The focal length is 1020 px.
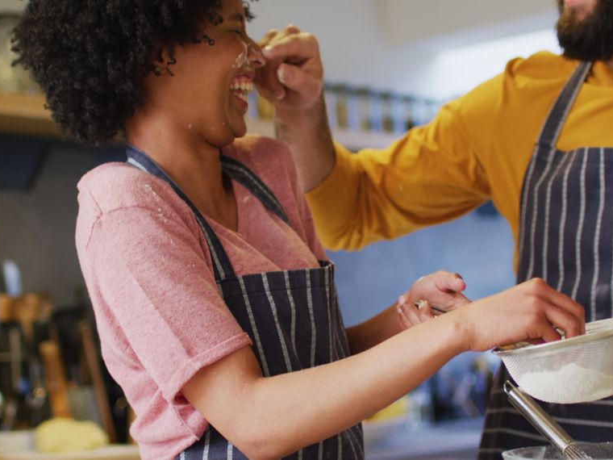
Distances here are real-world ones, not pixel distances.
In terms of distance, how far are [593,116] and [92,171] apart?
80 cm

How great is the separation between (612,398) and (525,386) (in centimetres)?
49

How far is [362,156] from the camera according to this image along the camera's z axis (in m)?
1.75

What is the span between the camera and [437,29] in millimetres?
3548

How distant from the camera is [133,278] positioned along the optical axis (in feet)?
3.16

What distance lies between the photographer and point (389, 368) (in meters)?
0.93

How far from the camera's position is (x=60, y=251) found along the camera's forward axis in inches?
114

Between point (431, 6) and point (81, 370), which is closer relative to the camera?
point (81, 370)

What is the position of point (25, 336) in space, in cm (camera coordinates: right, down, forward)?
(-75, 28, 273)

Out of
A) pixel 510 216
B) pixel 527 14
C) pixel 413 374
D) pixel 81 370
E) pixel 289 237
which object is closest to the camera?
pixel 413 374

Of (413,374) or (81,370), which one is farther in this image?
(81,370)

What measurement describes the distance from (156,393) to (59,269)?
1971 mm

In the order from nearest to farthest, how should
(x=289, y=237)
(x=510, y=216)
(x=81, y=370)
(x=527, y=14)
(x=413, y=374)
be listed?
1. (x=413, y=374)
2. (x=289, y=237)
3. (x=510, y=216)
4. (x=81, y=370)
5. (x=527, y=14)

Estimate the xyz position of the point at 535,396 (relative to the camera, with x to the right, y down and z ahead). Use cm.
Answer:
(22, 16, 99)

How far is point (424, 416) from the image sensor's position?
3.74 meters

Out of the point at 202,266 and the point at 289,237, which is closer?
the point at 202,266

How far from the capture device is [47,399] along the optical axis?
264 centimetres

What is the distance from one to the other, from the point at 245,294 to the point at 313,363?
4.5 inches

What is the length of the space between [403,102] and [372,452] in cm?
130

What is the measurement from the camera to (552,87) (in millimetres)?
1601

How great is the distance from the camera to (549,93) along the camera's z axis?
1.60 meters

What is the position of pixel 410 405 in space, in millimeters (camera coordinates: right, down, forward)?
(377, 634, 3672)

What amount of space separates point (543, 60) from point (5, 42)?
1.45m
